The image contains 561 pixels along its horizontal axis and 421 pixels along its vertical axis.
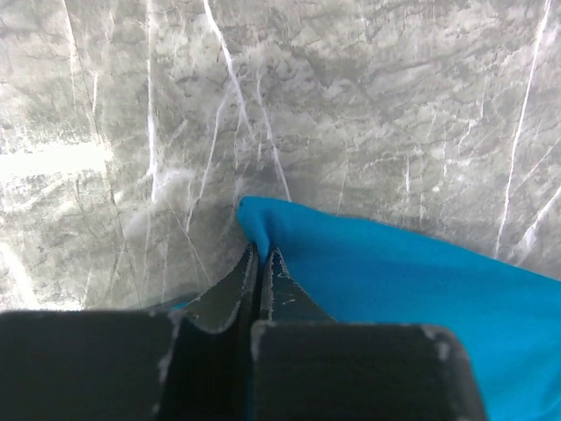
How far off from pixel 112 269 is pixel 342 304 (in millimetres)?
103

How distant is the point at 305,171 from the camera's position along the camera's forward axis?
0.155m

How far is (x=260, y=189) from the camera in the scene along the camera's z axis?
0.150 meters

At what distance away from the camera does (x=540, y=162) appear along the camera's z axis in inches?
8.17

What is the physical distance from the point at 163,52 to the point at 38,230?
0.080m

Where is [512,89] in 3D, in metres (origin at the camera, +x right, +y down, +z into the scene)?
(0.128, -0.067, 0.189)

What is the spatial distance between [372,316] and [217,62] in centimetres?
13.6

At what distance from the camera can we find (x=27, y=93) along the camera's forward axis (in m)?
0.115

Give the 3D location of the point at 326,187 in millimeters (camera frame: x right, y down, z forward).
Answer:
(21, -11, 161)

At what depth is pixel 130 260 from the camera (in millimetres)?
137

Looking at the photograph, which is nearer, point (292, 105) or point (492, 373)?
point (292, 105)

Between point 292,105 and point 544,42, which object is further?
point 544,42

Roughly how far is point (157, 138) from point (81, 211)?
0.129 feet

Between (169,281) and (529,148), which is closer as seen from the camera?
(169,281)

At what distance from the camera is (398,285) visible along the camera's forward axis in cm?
17.2

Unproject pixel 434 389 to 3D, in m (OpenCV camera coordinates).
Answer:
(0.013, 0.015, 0.029)

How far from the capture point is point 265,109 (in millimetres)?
144

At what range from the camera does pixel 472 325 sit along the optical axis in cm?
18.8

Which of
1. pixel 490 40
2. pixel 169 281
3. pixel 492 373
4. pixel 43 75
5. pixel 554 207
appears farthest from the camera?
pixel 554 207

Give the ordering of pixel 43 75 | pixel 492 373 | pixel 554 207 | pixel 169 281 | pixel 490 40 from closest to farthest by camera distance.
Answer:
pixel 43 75 < pixel 169 281 < pixel 490 40 < pixel 492 373 < pixel 554 207

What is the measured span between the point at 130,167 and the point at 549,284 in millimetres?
224

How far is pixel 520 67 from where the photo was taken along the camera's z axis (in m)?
0.188
